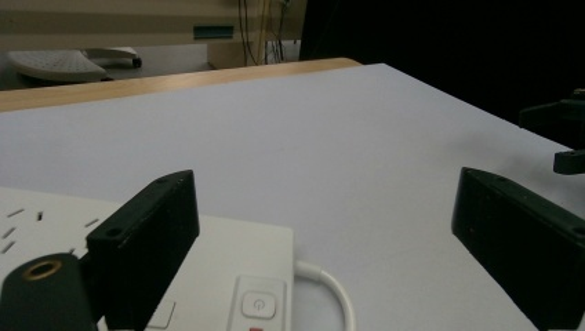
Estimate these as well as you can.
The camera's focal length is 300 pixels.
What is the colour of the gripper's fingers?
Black
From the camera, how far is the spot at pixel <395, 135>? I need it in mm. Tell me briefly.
The camera is 402 millimetres from the spot at pixel <395, 135>.
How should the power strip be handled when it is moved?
It should be grasped by its casing and not pulled by its cord, and the switch should not be pressed inadvertently.
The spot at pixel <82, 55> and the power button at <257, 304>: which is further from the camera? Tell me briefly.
the spot at pixel <82, 55>
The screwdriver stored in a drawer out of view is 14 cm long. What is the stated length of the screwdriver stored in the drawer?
14 cm
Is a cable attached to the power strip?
Yes, a cable extends from the end of the power strip.
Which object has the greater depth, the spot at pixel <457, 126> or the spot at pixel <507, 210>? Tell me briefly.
Probably the spot at pixel <457, 126>.
